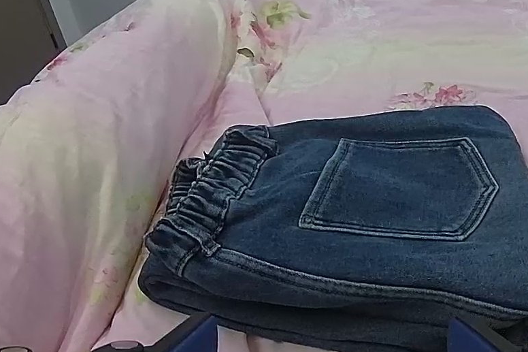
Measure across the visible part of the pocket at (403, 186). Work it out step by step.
Real size ≈ 14.6 cm
Edge pixels: (316, 184), (497, 190)
Size in the image = √((497 - 316)² + (190 - 184)²) = 181 px
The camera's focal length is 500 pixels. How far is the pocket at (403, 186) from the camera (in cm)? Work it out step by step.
Distance from the camera = focal length · real size / size in the image = 500 · 14.6 / 181 = 40.3 cm
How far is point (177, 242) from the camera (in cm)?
35.6
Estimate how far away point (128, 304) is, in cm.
39.2
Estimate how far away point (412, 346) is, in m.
0.330
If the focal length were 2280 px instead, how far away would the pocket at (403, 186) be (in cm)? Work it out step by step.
Distance from the camera = focal length · real size / size in the image = 2280 · 14.6 / 181 = 183.9 cm
